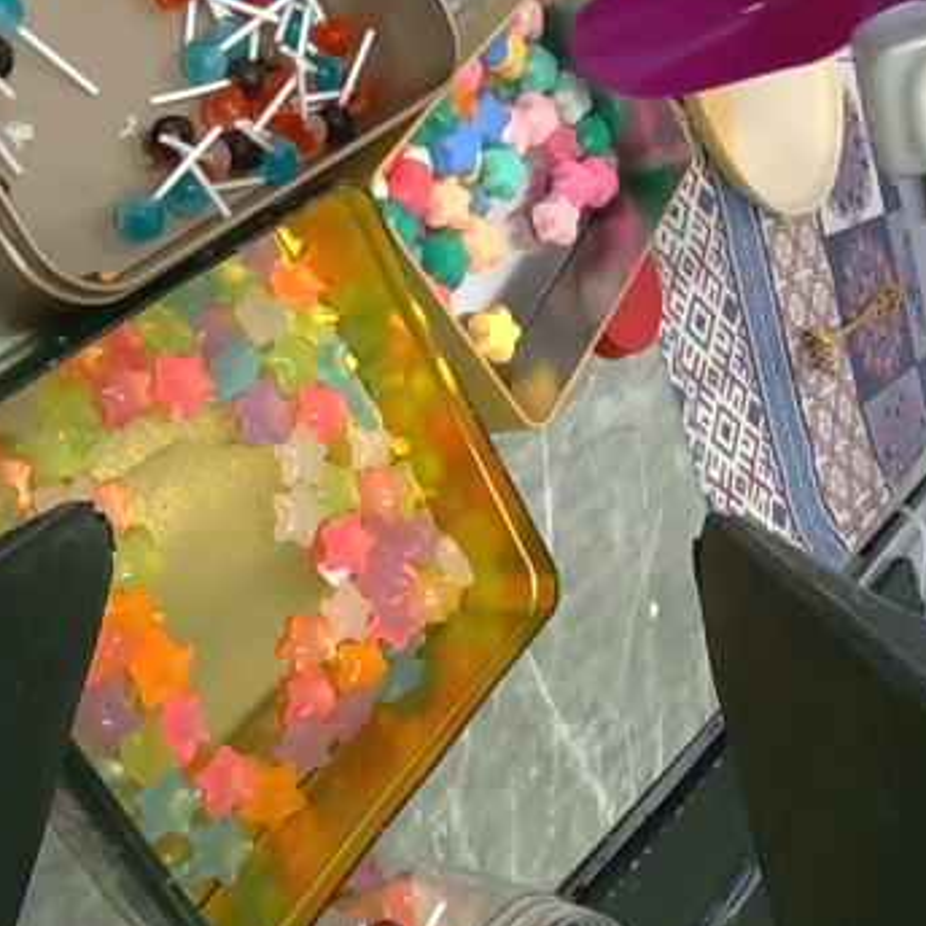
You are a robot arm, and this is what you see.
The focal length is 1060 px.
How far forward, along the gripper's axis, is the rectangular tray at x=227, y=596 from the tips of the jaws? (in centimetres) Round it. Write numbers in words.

nine centimetres

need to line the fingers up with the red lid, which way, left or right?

right

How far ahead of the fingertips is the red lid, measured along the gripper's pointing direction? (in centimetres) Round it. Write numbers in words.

twenty-seven centimetres

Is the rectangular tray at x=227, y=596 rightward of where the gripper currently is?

no

